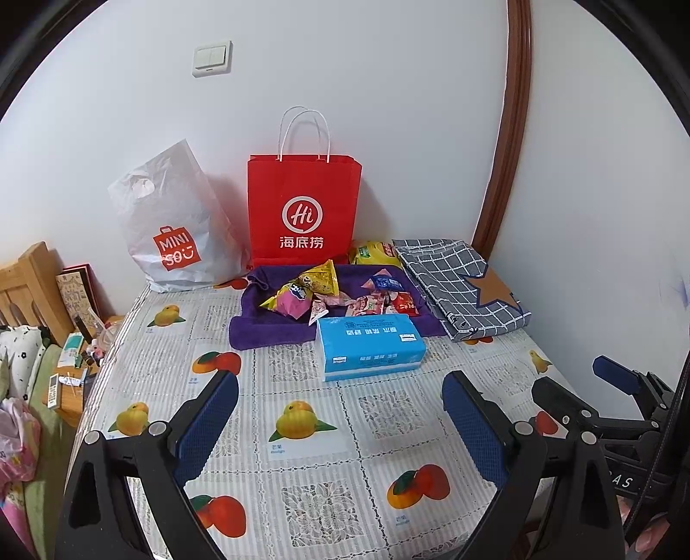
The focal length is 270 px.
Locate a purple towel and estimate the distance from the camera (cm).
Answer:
(268, 328), 41.2 cm

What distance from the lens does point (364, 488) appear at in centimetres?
24.9

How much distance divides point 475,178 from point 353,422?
730 mm

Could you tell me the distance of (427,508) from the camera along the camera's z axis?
22.5cm

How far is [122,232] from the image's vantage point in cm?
40.9

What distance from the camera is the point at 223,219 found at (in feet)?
1.676

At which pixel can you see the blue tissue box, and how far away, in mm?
(370, 346), 370 mm

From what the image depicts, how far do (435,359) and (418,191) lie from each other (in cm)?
45.9

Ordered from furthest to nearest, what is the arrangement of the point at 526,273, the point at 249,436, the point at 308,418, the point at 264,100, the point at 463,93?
1. the point at 526,273
2. the point at 463,93
3. the point at 264,100
4. the point at 308,418
5. the point at 249,436

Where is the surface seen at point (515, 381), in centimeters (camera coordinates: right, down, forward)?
(32.2, 15.0, 39.3)

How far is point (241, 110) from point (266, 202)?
0.237m

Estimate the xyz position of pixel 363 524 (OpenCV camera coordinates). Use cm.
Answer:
(2.5, 24.6, 21.0)

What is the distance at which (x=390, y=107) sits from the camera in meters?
0.503

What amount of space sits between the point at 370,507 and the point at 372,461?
6.1 centimetres

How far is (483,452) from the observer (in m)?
0.069

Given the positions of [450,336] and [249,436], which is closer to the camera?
[249,436]

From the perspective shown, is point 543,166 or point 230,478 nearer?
point 230,478

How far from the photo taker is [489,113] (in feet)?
1.733

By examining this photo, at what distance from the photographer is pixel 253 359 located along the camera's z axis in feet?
1.311
